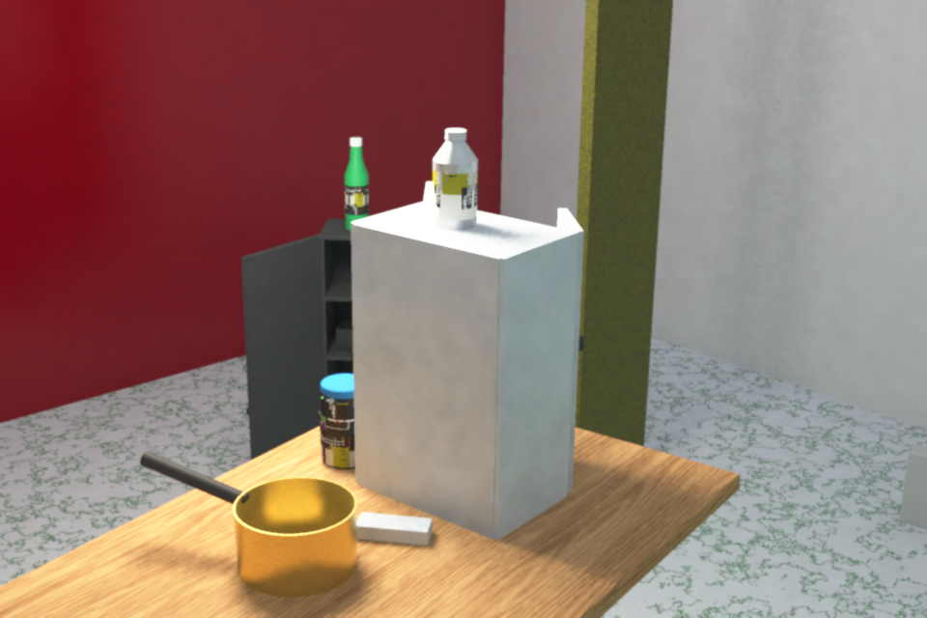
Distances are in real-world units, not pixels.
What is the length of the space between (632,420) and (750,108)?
1.308 m

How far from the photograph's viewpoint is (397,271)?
181.1cm

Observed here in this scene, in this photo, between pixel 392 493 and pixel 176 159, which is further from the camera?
pixel 176 159

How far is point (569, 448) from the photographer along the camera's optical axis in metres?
1.936

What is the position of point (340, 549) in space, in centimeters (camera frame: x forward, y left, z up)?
(168.3, 16.6, -32.5)

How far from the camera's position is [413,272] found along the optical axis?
5.876ft

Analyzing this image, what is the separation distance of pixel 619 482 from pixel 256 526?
1.936 feet

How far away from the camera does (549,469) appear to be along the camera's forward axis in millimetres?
1897

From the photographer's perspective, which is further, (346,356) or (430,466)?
(346,356)

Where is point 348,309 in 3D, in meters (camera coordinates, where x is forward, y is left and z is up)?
(3.364, 0.311, -0.001)

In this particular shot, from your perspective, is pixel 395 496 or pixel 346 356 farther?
pixel 346 356

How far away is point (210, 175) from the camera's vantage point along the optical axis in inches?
170.01

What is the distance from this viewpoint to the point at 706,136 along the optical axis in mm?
4464

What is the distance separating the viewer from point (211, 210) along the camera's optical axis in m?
4.360

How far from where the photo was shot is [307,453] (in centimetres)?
209.0

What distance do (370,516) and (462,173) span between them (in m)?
0.521

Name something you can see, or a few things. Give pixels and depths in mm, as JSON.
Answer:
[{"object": "jar", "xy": [337, 421], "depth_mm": 2001}, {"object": "pot", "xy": [284, 514], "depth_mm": 1807}]

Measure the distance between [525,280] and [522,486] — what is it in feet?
1.055
